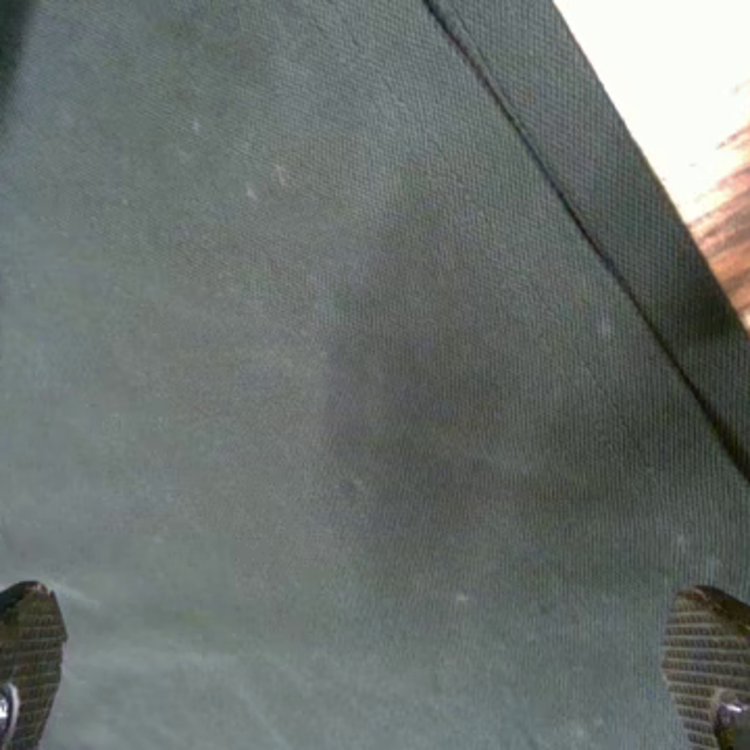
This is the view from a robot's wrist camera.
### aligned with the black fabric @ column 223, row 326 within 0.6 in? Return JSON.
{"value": false}

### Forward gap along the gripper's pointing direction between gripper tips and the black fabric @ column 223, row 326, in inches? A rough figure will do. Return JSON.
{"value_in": 3}

